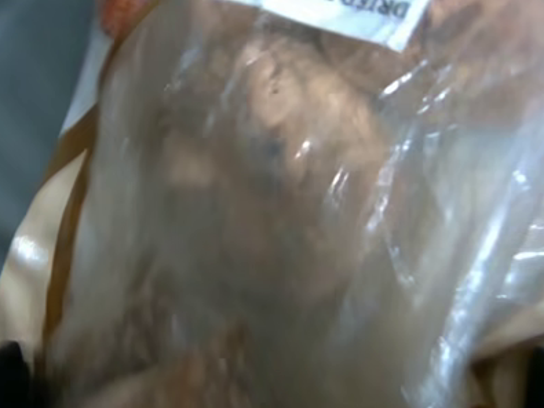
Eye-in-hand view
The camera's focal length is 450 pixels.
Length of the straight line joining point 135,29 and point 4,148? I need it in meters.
0.05 m

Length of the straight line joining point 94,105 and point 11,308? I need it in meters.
0.05 m

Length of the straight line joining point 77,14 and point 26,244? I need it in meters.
0.06 m

